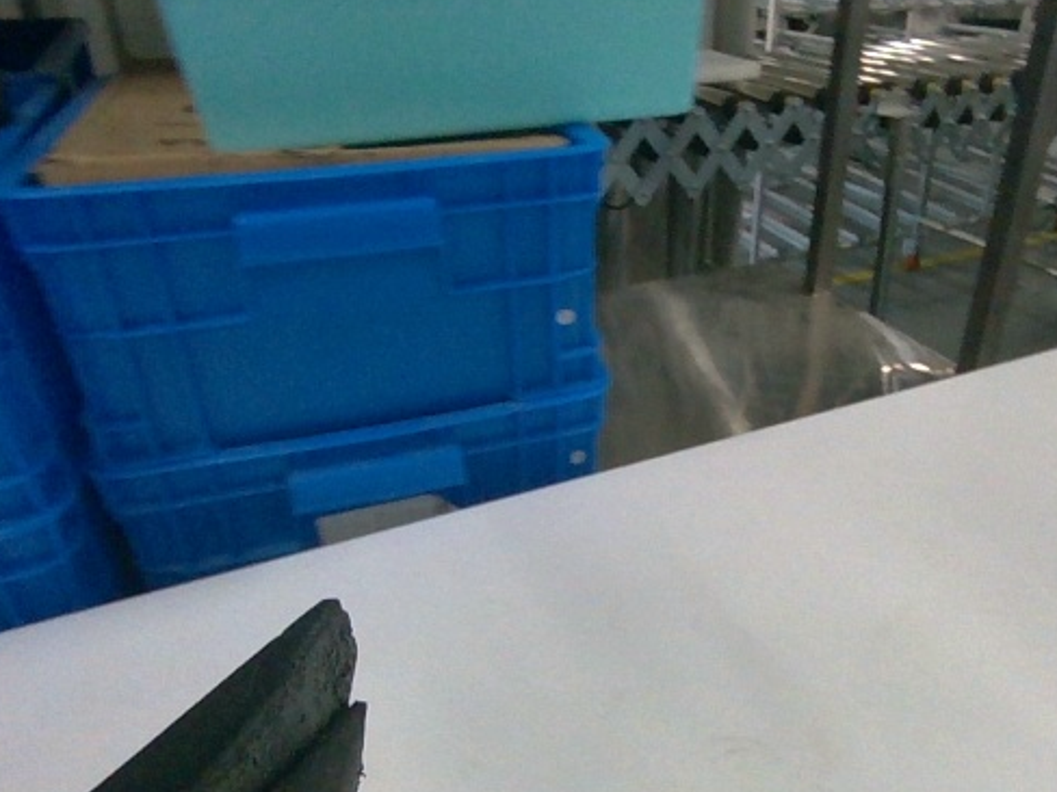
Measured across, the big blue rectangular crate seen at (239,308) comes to 155 mm.
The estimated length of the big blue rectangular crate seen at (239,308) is 296 mm.
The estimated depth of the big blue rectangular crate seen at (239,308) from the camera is 482 mm.
